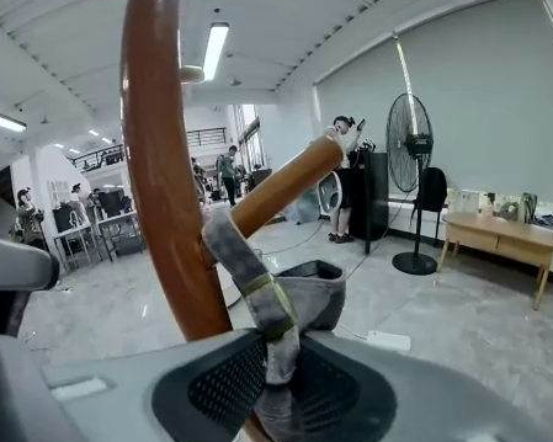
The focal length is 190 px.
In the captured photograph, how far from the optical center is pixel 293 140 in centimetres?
383.0

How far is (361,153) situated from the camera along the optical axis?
6.498 ft

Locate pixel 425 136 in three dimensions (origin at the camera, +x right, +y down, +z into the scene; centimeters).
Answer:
(114.8, -69.1, 116.8)

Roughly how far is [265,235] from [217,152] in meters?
3.623

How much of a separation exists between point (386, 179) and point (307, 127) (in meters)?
1.959

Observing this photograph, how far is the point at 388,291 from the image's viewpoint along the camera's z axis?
3.868 feet

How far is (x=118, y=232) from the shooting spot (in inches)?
125.16

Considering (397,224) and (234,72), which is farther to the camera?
(234,72)

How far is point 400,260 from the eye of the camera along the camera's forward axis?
1.499 meters

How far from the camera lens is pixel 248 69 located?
2848mm

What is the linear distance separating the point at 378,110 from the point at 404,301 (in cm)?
235.7

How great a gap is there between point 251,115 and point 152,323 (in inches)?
206.46

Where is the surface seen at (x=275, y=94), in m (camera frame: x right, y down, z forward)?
(-0.038, -2.912, 3.891)

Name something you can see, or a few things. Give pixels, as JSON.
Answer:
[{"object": "grey strap", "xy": [261, 298]}]

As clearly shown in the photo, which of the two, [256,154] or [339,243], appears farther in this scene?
[256,154]

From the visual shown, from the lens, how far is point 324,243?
2314mm

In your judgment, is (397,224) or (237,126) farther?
(237,126)

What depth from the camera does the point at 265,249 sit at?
2449 millimetres
